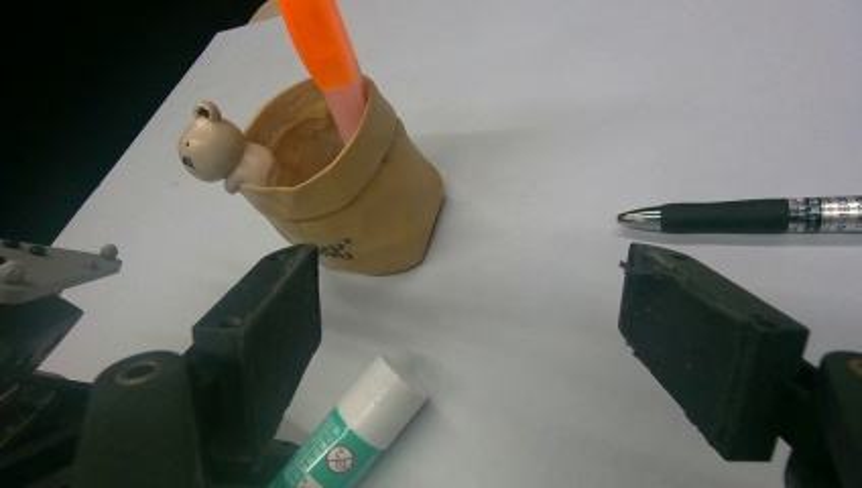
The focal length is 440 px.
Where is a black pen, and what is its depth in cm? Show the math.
Pixel: (822, 214)
Edge pixels: (740, 200), (740, 232)
Span in pixels = 232 - 200 = 32 px
True span ≈ 1.1 cm
Distance from the camera = focal length * true span / span in pixels = 440 * 1.1 / 32 = 15.1 cm
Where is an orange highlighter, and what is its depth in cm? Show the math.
Pixel: (328, 51)
Edge pixels: (309, 72), (354, 54)
Span in pixels = sqrt((354 - 309)^2 + (72 - 54)^2) = 48 px
True span ≈ 1.8 cm
Distance from the camera = focal length * true span / span in pixels = 440 * 1.8 / 48 = 16.5 cm
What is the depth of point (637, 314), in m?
0.09
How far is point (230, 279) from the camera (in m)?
0.28
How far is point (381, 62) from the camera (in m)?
0.34
